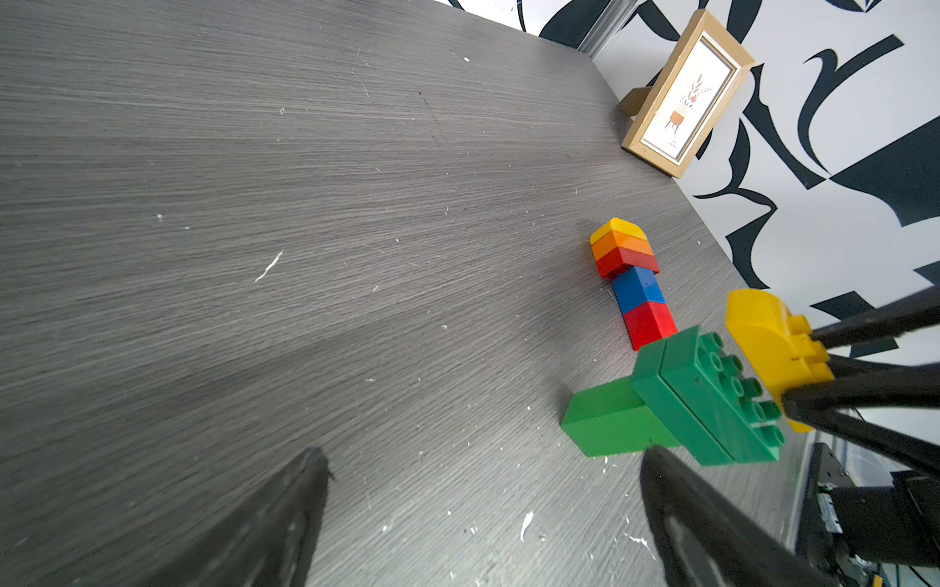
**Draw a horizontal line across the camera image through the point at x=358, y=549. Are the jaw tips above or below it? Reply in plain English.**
In the camera image, the jaw tips are above the point at x=358, y=549.

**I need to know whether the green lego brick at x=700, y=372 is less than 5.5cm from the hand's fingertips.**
nope

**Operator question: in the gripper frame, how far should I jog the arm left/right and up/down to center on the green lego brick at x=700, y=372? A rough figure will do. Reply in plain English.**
To center the green lego brick at x=700, y=372 on the tool axis, the gripper moves 11cm to the right and 2cm down.

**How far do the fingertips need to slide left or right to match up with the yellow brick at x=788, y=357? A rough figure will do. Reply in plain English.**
I need to move sideways to line up with the yellow brick at x=788, y=357, and the move is 14cm to the right.

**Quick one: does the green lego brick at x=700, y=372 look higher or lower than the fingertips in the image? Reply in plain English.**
In the image, the green lego brick at x=700, y=372 appears higher than the fingertips.

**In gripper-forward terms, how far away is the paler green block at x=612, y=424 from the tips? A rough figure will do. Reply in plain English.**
The gripper's remaining advance to be level with the paler green block at x=612, y=424 is 9cm.

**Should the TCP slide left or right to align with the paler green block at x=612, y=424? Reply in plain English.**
Relative to the gripper, the paler green block at x=612, y=424 is on the right.

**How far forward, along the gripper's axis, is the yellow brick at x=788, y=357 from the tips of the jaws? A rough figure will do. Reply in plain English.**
Along the gripper's pointing direction, the yellow brick at x=788, y=357 lies ahead of the fingertips by 6cm.

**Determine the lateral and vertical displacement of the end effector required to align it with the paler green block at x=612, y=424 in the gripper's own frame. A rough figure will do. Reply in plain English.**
Aligning the claw with the paler green block at x=612, y=424 in the gripper frame takes 9cm to the right and 8cm down.

